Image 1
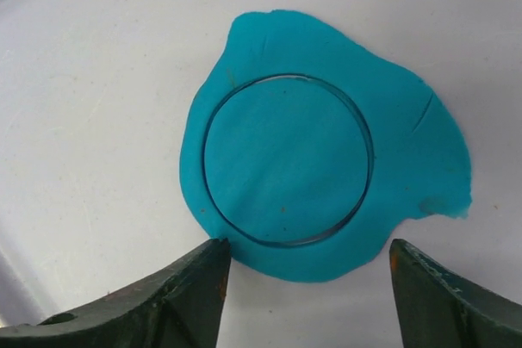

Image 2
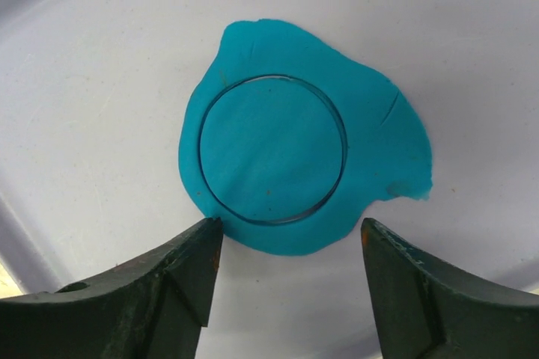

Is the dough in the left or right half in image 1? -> Right
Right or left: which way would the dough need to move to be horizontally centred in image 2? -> Left
